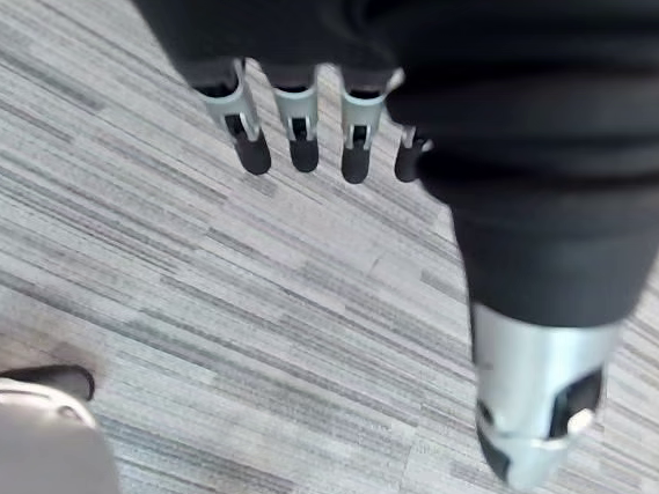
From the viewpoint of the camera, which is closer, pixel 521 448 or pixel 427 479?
pixel 521 448

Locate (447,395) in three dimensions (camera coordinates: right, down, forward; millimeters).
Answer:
(207, 261, 598)

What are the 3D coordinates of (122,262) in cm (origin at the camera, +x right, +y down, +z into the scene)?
(-28.8, 2.1, 51.2)

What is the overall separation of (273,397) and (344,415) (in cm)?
11.6

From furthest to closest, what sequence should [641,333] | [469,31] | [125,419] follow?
[641,333] > [125,419] > [469,31]

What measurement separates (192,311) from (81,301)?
0.445 ft

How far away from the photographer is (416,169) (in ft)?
0.202

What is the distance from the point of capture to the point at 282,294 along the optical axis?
56.3 centimetres

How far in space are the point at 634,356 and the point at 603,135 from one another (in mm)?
995

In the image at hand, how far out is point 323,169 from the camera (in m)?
0.638

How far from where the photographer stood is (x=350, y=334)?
577 mm

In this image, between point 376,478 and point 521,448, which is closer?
point 521,448

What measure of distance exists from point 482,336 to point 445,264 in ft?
2.063

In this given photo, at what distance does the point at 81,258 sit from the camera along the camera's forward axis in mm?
499

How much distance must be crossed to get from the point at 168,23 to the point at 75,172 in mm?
568

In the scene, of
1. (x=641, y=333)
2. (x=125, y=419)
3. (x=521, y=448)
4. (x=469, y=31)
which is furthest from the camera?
(x=641, y=333)

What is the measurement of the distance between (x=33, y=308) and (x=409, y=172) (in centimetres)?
52.0

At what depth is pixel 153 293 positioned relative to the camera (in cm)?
51.2

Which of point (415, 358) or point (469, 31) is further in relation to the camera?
point (415, 358)

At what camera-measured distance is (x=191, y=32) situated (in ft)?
0.212

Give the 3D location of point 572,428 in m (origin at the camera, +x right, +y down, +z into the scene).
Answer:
(0.055, 0.041, 0.075)

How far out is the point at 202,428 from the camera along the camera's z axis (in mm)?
492

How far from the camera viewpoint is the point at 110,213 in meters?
0.523
